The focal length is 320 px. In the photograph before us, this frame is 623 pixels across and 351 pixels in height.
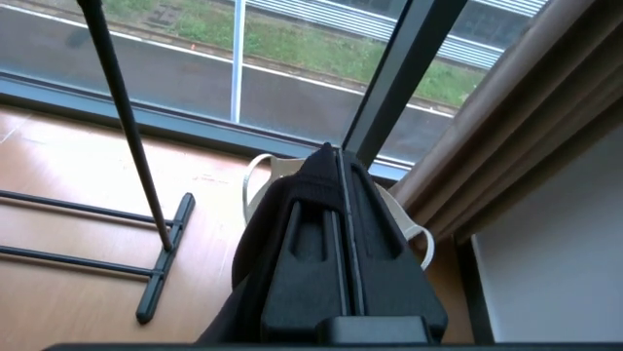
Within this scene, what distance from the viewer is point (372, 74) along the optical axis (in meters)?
1.042

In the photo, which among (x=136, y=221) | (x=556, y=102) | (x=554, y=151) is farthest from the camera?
(x=136, y=221)

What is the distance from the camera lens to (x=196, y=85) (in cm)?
115.4

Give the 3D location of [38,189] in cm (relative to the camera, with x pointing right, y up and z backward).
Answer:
(-84.7, -3.8, -96.0)

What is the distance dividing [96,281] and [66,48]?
0.799m

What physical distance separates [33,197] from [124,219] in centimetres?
26.6

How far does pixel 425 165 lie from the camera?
917mm

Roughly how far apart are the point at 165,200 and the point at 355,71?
2.510 ft

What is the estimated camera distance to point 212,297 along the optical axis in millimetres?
936

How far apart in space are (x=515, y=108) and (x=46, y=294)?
4.169 feet

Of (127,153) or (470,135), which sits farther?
(127,153)

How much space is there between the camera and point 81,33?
1012mm

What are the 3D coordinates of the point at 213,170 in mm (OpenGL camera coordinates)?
(-352, 26, -1142)

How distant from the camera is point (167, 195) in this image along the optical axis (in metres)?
1.054

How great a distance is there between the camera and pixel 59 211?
3.111 ft

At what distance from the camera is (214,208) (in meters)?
1.073

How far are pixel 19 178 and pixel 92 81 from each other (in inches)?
16.23

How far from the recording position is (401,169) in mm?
1298

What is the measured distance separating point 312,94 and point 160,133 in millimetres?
576

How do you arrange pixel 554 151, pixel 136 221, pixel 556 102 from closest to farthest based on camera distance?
pixel 556 102 → pixel 554 151 → pixel 136 221

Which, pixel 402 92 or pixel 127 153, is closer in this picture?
pixel 402 92

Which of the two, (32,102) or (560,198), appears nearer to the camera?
(560,198)

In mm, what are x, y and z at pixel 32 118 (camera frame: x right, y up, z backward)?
(-966, 204, -1070)
